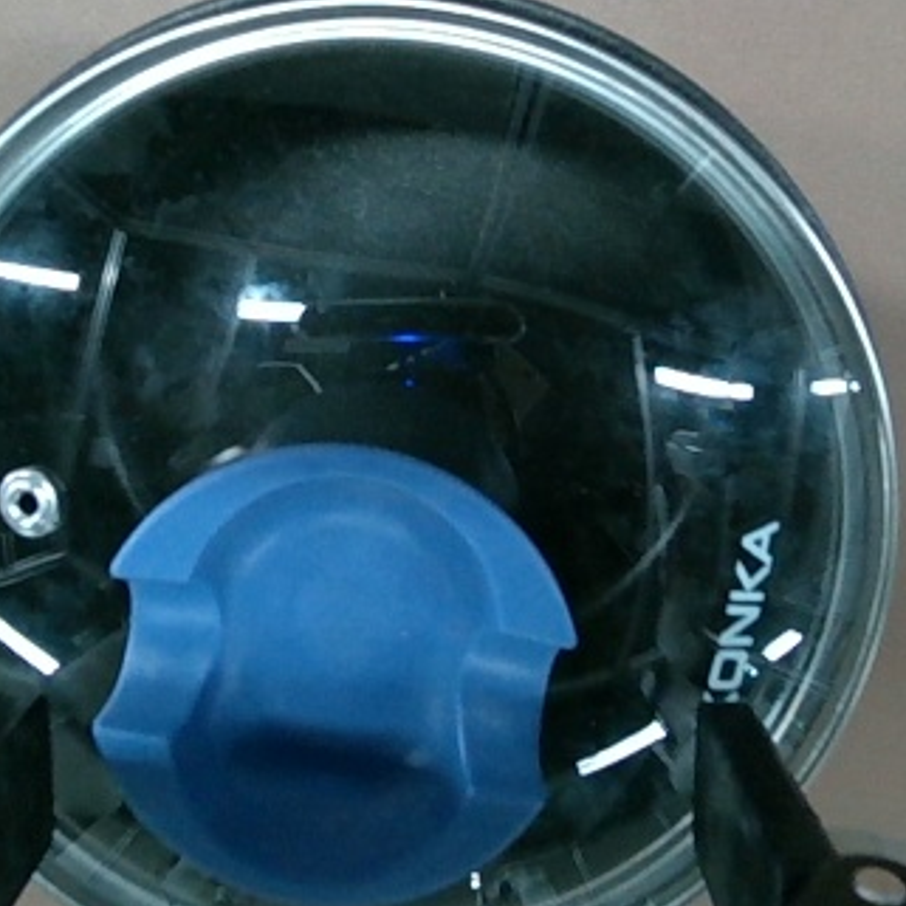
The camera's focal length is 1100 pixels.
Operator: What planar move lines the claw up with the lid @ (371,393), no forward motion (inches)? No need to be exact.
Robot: 0 left and 2 up
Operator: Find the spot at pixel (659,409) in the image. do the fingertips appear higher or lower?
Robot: lower
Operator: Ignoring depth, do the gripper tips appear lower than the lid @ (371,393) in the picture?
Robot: yes
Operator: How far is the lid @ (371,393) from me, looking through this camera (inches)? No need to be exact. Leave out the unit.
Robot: 7
